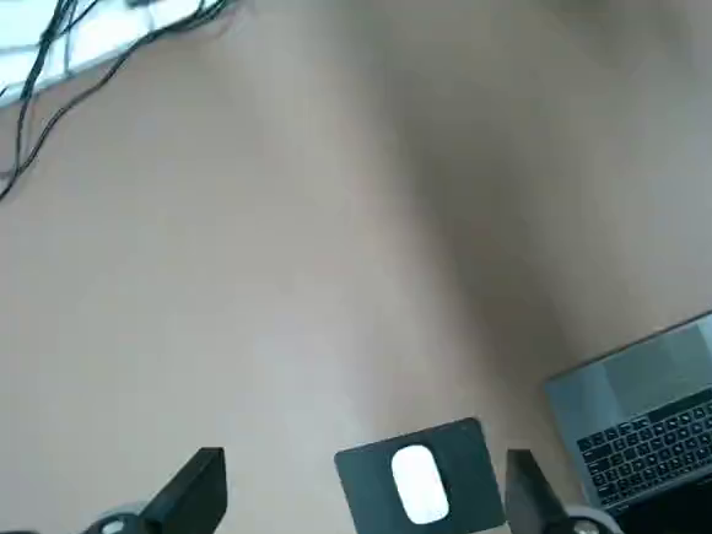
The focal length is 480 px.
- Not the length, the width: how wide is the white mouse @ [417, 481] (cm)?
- 6 centimeters
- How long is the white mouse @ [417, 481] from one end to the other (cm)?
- 11 centimeters
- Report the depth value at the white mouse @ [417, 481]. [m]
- 0.65 meters
